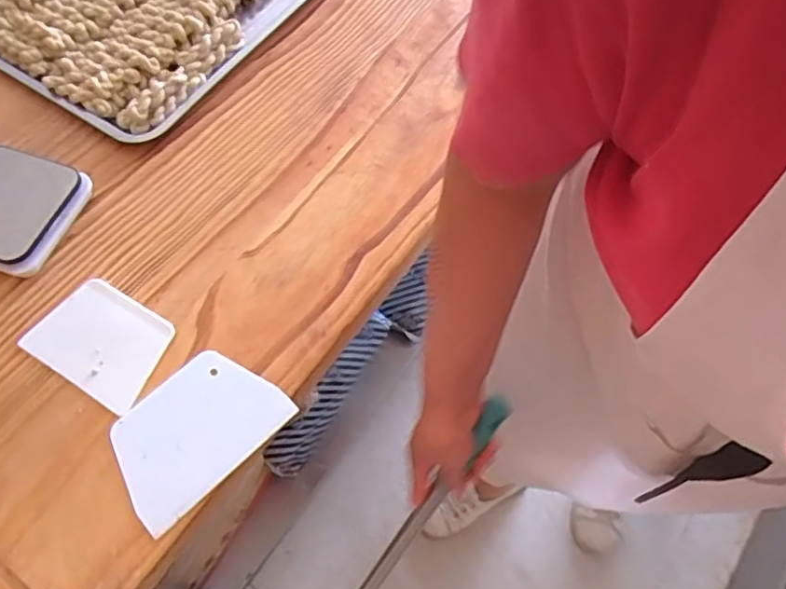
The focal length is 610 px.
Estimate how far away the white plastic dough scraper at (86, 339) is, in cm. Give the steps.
Edges: (26, 332), (132, 407)
Real size ≈ 12.5 cm
Size in pixels = √((132 - 26)² + (407 - 332)²) = 130 px
Depth = focal length × real size / size in pixels = 610 × 12.5 / 130 = 58.7 cm
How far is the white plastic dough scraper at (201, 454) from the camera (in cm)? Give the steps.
Edges: (136, 517), (281, 389)
Real size ≈ 17.2 cm
Size in pixels = √((281 - 136)² + (517 - 389)²) = 193 px
Depth = focal length × real size / size in pixels = 610 × 17.2 / 193 = 54.4 cm
